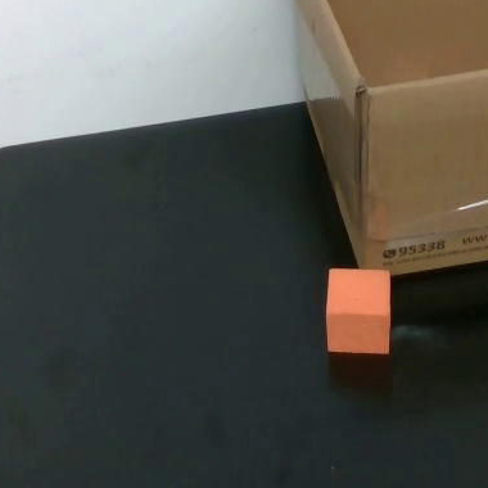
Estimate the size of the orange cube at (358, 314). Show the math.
Actual span ≈ 5.0 cm
Edges: (358, 270), (358, 353)
Apparent span = 353 - 270 = 83 px
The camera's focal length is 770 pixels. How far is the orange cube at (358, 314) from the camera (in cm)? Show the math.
Depth = focal length · actual span / apparent span = 770 · 5.0 / 83 = 46.4 cm
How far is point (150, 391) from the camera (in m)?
0.46
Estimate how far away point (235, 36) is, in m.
0.63
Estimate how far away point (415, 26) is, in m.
0.63
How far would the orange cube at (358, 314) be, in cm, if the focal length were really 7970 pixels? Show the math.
Depth = focal length · actual span / apparent span = 7970 · 5.0 / 83 = 480.1 cm
